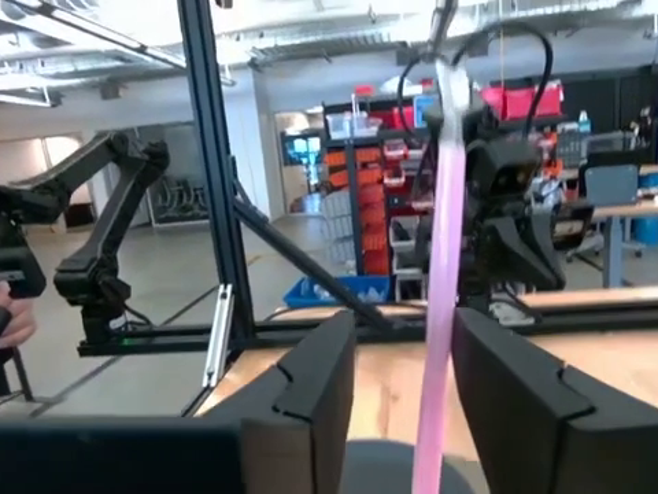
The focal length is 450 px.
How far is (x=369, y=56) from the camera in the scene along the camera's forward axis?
5251mm

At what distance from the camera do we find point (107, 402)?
8.771 feet

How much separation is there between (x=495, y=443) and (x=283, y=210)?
17.898 feet

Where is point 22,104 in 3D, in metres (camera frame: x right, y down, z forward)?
(-3.470, -1.614, 5.244)

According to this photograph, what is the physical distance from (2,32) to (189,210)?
2.41 meters

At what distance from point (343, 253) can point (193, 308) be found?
4.507 feet

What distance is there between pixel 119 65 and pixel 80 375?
136.65 inches

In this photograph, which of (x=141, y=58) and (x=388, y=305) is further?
(x=141, y=58)

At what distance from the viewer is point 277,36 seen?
4962 mm

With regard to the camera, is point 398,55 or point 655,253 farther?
point 398,55

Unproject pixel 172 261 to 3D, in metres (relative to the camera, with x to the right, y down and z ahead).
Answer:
(-1.719, 0.158, 5.000)

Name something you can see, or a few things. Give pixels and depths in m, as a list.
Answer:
- pale pink utensil handle [439, 276]: 0.117 m

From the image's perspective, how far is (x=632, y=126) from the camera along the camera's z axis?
431.1 centimetres

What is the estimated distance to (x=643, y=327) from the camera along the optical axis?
62.2 cm

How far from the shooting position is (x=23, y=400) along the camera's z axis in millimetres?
2840

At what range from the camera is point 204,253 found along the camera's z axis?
521.4 cm

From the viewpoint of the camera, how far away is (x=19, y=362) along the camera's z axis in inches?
113.81

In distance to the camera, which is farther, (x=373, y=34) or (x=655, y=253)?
(x=373, y=34)
